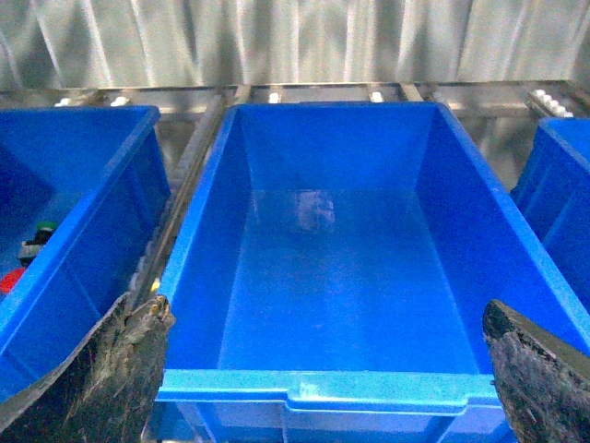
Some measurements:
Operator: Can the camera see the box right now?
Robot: Yes
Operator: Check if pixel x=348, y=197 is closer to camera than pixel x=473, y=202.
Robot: No
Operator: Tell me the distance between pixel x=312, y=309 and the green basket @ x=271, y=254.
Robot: No green basket visible
